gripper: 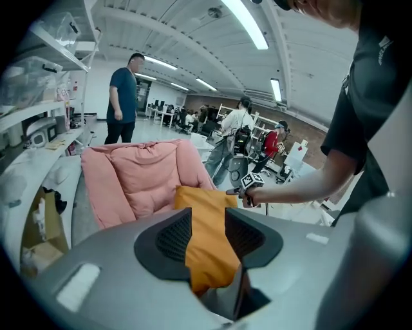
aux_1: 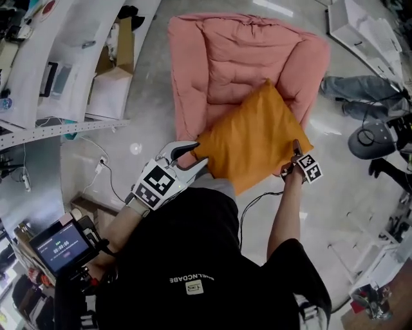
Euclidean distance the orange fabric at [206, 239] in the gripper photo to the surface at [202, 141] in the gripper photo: 1.98 m
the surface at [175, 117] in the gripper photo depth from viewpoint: 4.92 m
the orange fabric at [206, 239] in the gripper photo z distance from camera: 0.35 m
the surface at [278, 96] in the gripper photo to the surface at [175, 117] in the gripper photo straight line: 4.78 m
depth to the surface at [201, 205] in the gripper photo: 0.48 m
